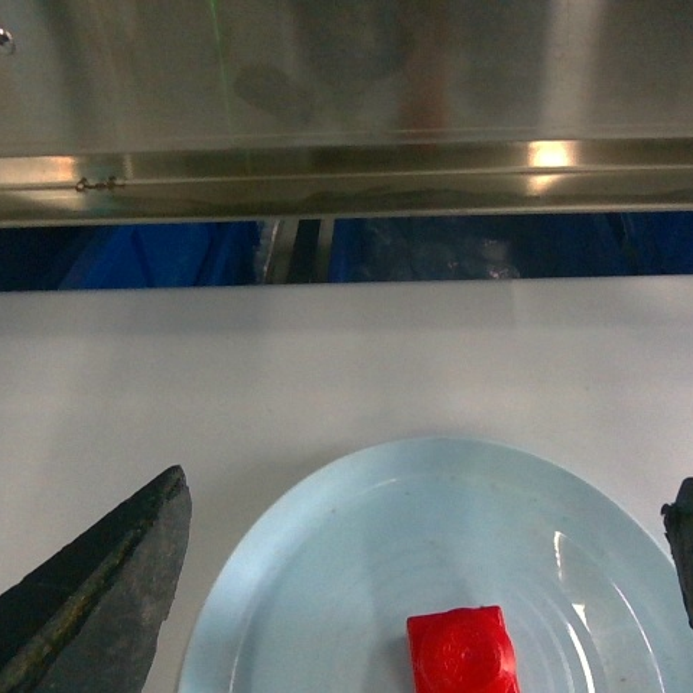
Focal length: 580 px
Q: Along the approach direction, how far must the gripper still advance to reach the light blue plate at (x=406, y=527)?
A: About 4 in
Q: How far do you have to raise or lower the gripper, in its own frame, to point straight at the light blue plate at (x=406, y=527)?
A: Down: 4 in
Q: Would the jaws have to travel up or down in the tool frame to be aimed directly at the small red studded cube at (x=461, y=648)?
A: Down
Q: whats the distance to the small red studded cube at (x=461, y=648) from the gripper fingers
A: About 4 in
